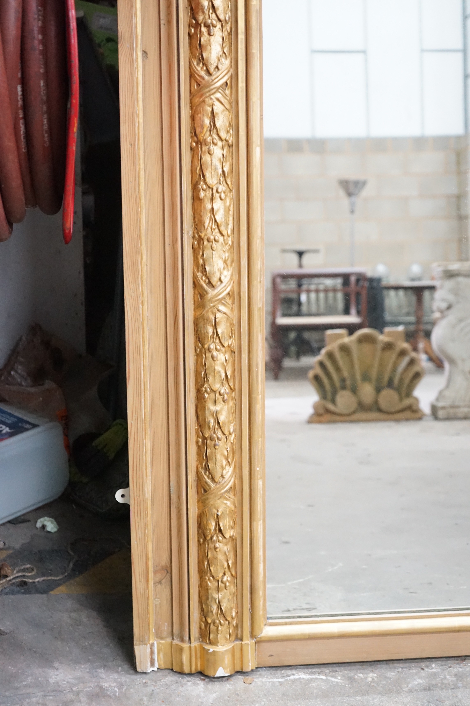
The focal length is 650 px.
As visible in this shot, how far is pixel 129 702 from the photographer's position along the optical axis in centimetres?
144

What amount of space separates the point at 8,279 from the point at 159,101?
188 centimetres

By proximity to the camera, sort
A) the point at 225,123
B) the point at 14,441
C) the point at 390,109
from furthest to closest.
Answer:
the point at 390,109, the point at 14,441, the point at 225,123

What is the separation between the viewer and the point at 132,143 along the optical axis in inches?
55.6

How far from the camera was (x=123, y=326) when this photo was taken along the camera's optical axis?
111 inches

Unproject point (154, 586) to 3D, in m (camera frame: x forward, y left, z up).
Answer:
(1.55, 0.19, -0.55)

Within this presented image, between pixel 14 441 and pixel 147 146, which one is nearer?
pixel 147 146

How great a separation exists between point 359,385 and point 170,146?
2.00 metres

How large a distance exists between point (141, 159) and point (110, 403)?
1621 mm

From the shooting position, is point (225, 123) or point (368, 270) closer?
point (225, 123)

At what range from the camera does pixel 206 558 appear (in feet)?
4.98

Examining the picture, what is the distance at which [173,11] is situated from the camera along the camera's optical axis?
1.38m

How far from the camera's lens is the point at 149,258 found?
1460mm

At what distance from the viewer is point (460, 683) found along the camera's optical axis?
4.87ft

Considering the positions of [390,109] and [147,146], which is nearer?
[147,146]

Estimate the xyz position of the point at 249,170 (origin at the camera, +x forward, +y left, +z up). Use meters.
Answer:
(1.43, -0.03, 0.40)

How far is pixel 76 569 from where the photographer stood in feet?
7.05

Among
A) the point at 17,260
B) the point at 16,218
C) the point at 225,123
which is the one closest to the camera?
the point at 225,123

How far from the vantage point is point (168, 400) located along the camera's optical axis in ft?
4.93

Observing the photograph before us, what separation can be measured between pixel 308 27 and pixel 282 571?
2.17 metres

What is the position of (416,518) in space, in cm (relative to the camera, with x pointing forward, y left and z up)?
(232, -64, -59)

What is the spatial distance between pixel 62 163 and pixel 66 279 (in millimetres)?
1512

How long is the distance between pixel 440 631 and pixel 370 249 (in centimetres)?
268
